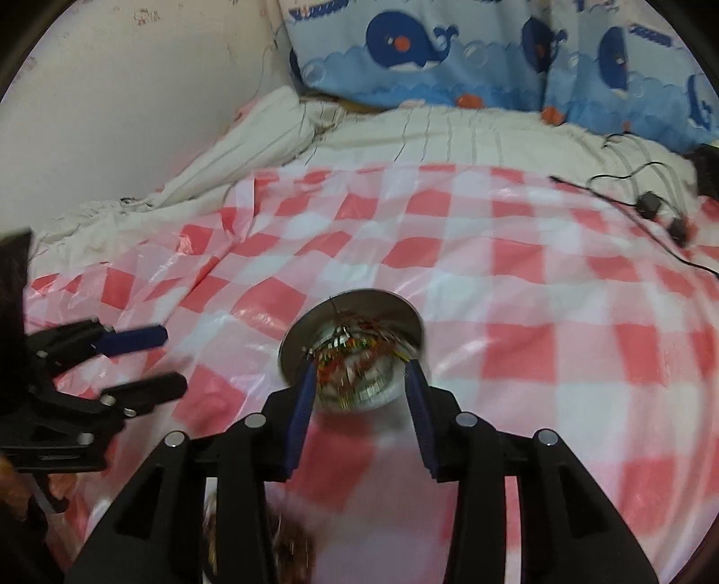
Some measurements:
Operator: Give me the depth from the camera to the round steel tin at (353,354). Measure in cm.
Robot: 19.7 cm
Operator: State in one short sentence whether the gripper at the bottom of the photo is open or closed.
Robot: The gripper is open.
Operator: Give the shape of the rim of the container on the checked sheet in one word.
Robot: Round
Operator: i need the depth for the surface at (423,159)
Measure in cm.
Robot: 51.2 cm
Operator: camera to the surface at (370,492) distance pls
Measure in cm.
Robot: 13.6 cm
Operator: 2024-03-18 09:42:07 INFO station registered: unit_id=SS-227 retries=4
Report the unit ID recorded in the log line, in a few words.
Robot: Unit ID SS-227
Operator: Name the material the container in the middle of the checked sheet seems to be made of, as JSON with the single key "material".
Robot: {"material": "metal"}
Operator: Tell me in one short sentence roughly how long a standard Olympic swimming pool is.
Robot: An Olympic swimming pool is 50 metres long.
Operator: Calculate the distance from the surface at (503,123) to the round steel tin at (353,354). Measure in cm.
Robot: 70.3 cm
